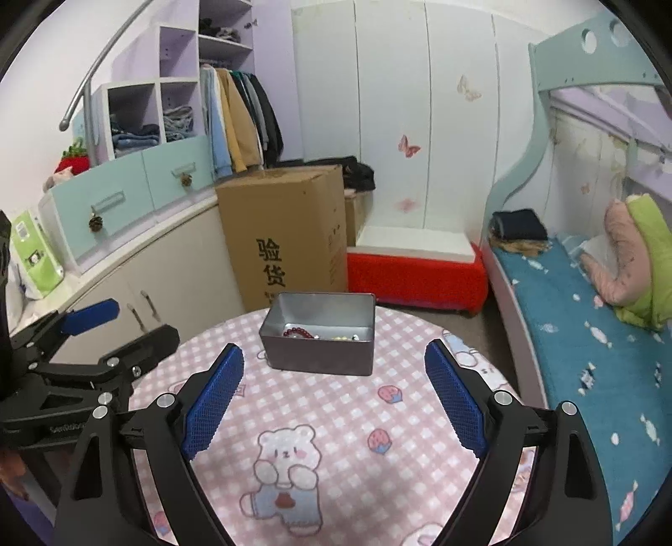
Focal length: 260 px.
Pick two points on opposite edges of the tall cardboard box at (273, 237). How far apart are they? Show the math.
Real span ≈ 54.2 cm
Opposite edges: (226, 245), (346, 225)
Apparent span = √((346 − 226)² + (245 − 225)²) = 122 px
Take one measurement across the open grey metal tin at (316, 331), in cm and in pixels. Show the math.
Real span ≈ 11.7 cm
Opposite edges: (315, 373), (318, 292)
Apparent span = √((318 − 315)² + (373 − 292)²) = 81 px
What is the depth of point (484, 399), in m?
0.068
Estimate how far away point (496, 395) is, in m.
0.067
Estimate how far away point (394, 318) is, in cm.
41.6
